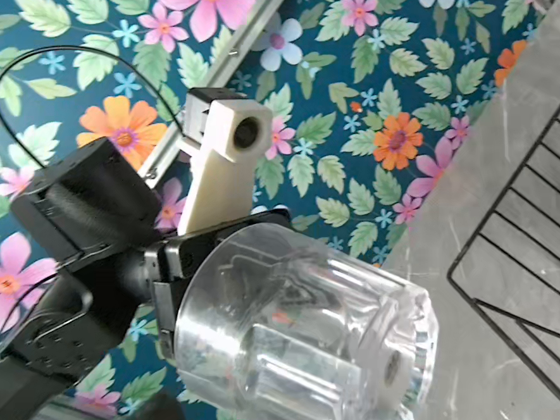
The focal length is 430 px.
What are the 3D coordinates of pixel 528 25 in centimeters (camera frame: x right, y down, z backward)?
(47.8, -33.6, -71.7)

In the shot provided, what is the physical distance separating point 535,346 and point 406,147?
17.37 inches

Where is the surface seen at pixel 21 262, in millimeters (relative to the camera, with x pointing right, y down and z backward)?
(-368, 67, -760)

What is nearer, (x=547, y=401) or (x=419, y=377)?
(x=419, y=377)

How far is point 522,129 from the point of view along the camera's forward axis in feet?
1.84

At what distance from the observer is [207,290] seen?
19.6 cm

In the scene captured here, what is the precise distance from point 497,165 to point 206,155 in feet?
1.56

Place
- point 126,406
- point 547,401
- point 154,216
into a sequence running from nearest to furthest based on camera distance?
point 154,216, point 547,401, point 126,406

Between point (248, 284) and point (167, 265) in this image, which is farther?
point (167, 265)

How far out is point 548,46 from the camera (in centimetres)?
59.1

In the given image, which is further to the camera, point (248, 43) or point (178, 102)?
point (178, 102)

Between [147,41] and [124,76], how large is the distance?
60 mm

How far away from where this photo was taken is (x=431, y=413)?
19.05 inches

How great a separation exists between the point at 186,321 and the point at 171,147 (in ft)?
1.78

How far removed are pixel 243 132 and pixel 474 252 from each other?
405 mm

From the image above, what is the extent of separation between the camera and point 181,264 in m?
0.26

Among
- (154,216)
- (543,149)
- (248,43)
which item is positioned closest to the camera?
(154,216)

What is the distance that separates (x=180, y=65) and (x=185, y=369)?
578mm

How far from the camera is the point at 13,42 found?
0.68 metres

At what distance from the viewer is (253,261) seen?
198 millimetres

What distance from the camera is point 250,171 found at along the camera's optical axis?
28.6 cm

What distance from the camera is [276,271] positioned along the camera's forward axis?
0.19 meters

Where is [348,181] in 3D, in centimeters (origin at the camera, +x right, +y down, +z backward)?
(13.0, -4.9, -77.4)
